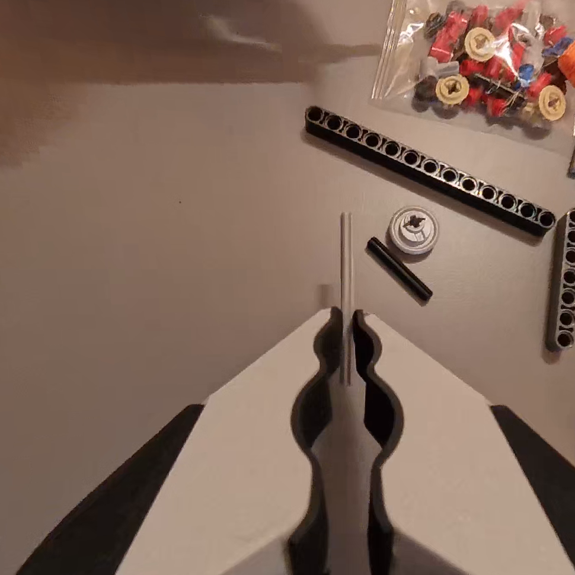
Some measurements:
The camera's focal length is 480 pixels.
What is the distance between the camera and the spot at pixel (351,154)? Somewhere near 0.197 m.
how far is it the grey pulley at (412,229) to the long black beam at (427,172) Straight line: 0.028 m.
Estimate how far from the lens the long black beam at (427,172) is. It's roughly 0.190 m from the lens.
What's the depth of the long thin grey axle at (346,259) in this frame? I'd say 0.177 m.
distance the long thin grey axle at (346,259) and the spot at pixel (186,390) It's about 0.075 m.
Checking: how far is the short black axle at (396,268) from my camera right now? Roughly 0.177 m.
